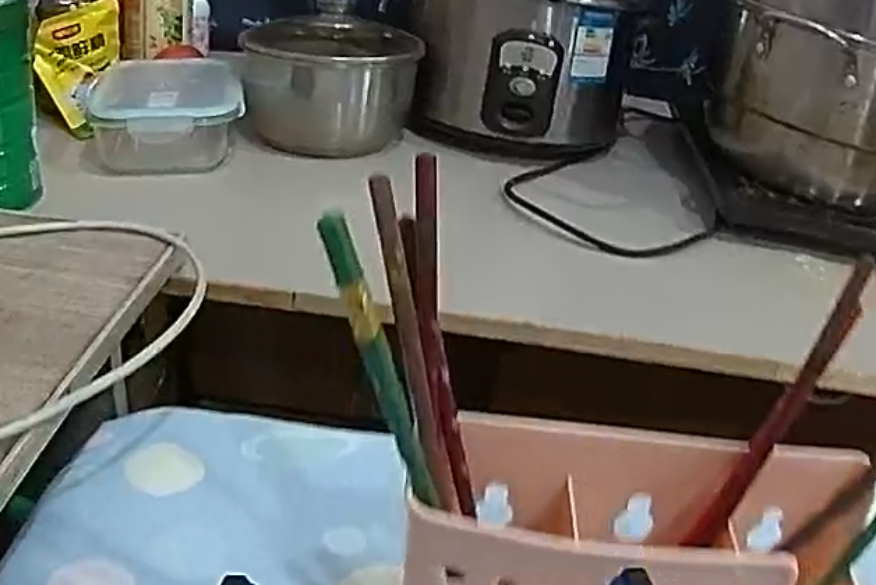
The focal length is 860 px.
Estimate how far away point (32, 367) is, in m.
0.453
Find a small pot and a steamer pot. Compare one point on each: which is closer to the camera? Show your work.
Small pot: pixel (332, 83), depth ≈ 78.2 cm
Steamer pot: pixel (848, 48), depth ≈ 66.2 cm
Comparison: 66.2 < 78.2
Answer: steamer pot
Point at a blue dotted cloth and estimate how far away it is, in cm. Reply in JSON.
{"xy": [267, 496], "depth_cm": 48.2}
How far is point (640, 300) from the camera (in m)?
0.651
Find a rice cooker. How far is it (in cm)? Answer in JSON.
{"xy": [527, 34], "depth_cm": 78.7}
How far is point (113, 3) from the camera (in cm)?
82.8
